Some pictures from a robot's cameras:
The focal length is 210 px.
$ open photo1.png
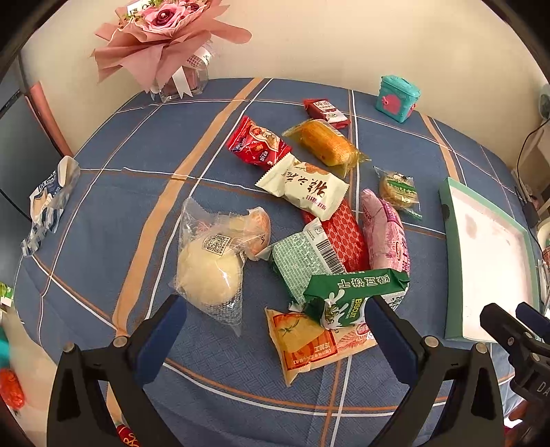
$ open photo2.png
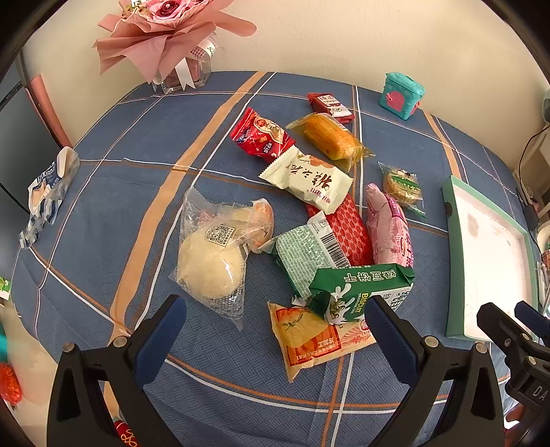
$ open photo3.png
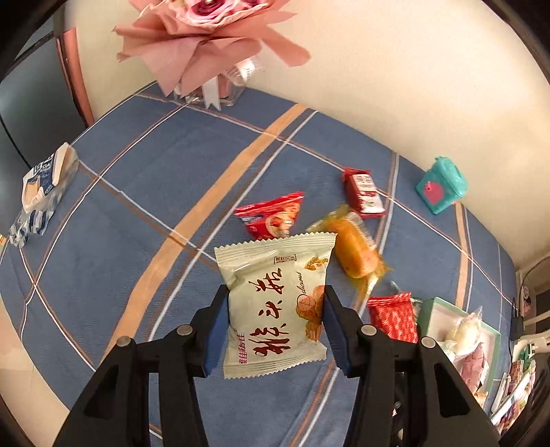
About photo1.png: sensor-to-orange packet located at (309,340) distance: 144mm
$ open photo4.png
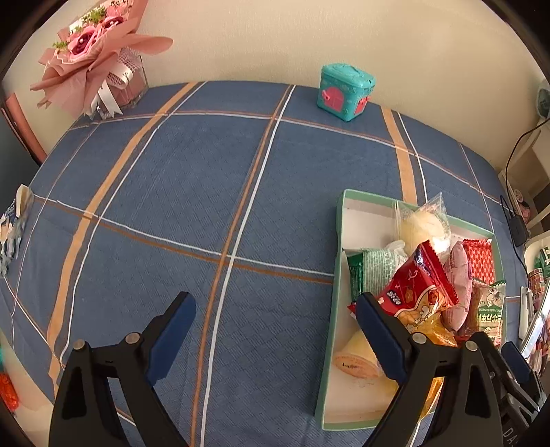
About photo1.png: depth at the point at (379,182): 257mm
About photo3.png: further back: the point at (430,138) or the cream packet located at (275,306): the point at (430,138)
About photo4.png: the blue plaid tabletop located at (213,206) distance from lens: 229mm
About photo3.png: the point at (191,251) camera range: 230mm
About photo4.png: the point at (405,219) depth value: 178mm
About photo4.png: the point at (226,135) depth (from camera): 278mm
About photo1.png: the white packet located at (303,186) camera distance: 215mm
